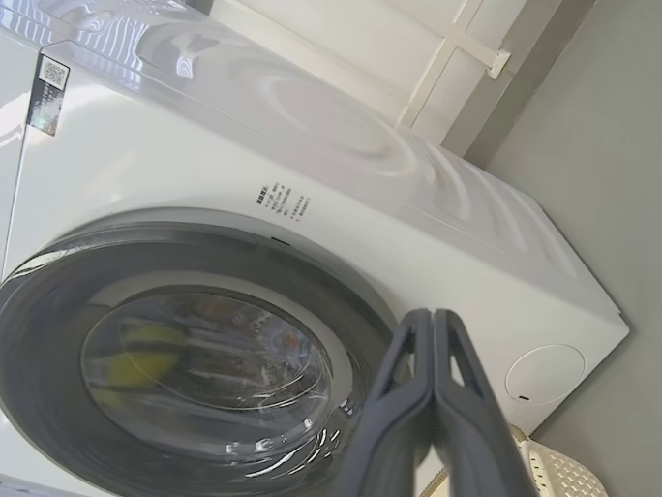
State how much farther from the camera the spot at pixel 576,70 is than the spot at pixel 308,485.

316 mm.

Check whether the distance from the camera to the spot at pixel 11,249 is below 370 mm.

No.

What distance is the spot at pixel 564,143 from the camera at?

855 mm.

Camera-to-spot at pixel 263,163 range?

451 mm.

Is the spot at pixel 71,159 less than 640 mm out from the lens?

Yes.

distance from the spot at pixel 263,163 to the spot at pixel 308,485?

394 mm.

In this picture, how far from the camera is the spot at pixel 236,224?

462 mm.

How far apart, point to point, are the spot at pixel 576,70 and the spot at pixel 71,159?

903 mm.

